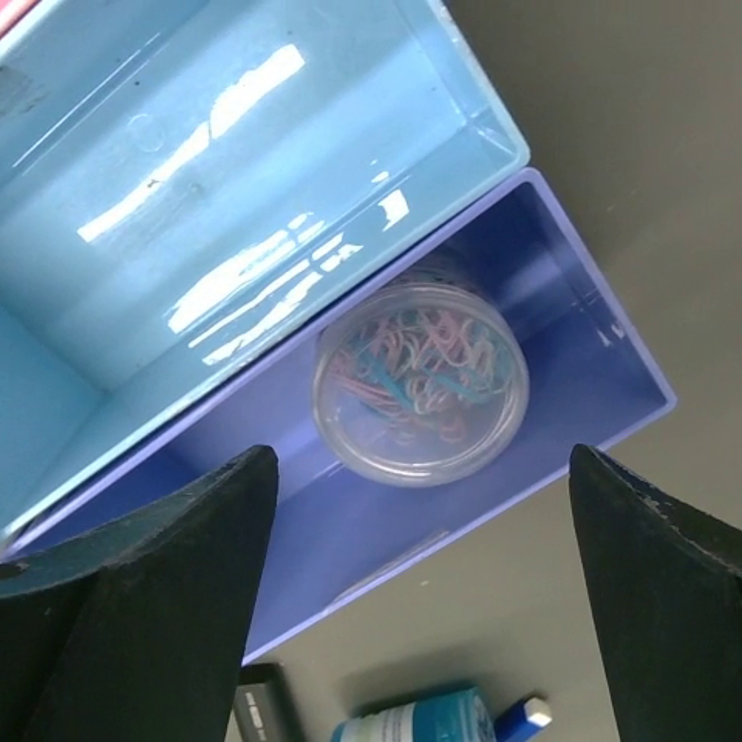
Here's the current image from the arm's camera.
Quick one: fingertip distance to the purple bin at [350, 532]?

Approx. 6 cm

